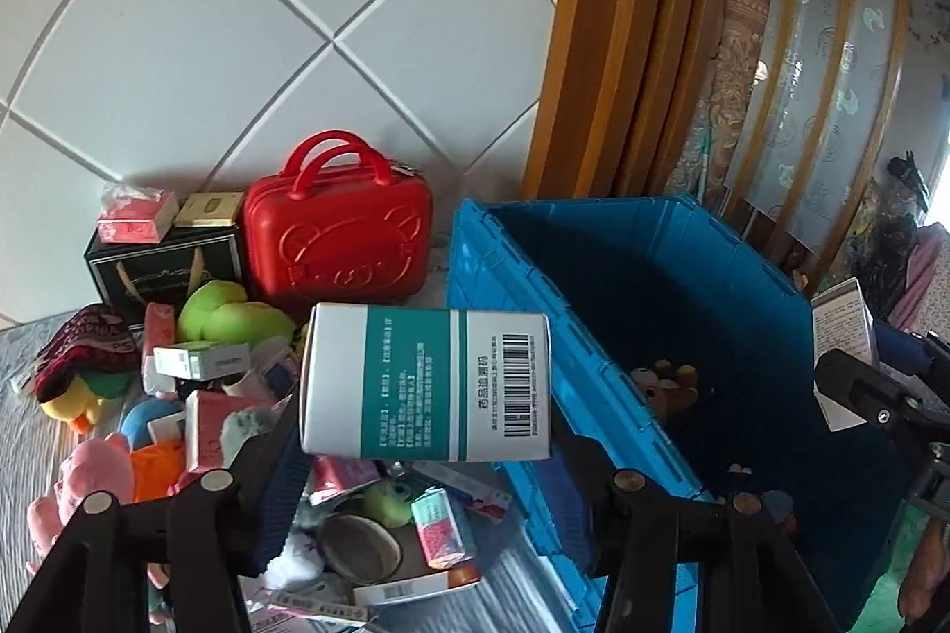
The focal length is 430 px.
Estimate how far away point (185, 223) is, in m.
0.605
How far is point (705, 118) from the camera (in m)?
0.979
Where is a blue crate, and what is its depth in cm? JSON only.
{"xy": [566, 305], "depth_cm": 33.7}
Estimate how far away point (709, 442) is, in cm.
50.7
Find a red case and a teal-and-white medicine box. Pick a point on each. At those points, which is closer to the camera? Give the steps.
Red case: at (344, 249), depth ≈ 65.1 cm
Teal-and-white medicine box: at (427, 383), depth ≈ 9.5 cm
Depths: 9.5 < 65.1
Answer: teal-and-white medicine box
